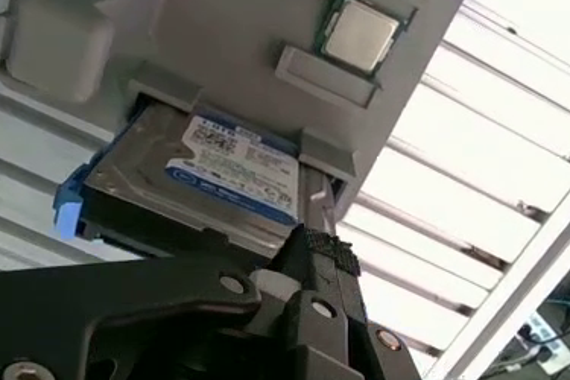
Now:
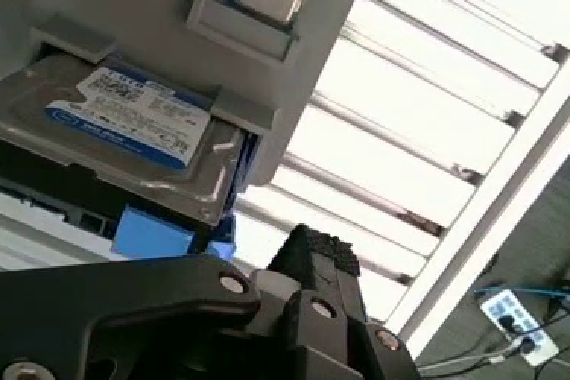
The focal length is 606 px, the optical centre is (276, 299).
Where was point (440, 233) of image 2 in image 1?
[503, 267]
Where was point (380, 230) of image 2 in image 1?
[444, 263]
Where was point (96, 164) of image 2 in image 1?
[223, 227]
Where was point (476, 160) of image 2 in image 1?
[541, 199]
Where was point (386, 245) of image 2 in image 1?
[449, 278]
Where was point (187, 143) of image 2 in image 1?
[289, 195]
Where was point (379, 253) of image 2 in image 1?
[441, 284]
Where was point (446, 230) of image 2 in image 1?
[509, 264]
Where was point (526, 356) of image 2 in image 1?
[543, 364]
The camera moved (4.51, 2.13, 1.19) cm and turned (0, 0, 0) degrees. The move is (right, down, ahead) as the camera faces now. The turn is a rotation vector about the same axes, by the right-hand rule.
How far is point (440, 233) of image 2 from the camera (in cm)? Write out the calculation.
In image 1: (503, 267)
Lens distortion: small
Without the rotation = (503, 267) rotated by (0, 0, 0) degrees = (503, 267)
Disparity in x = 503 − 440 = 63 px
Pixels from centre = 503 − 276 = 227 px
Depth = (focal length × move right − pixels from centre × move ahead) ÷ disparity = (606 × 4.51 − 227 × 1.19) ÷ 63 = (2733.06 − 270.13) ÷ 63 = 2462.93 ÷ 63 = 39.1 cm
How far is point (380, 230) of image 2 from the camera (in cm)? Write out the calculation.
In image 1: (444, 263)
Lens distortion: small
Without the rotation = (444, 263) rotated by (0, 0, 0) degrees = (444, 263)
Disparity in x = 444 − 380 = 64 px
Pixels from centre = 444 − 276 = 168 px
Depth = (focal length × move right − pixels from centre × move ahead) ÷ disparity = (606 × 4.51 − 168 × 1.19) ÷ 64 = (2733.06 − 199.92) ÷ 64 = 2533.14 ÷ 64 = 39.6 cm
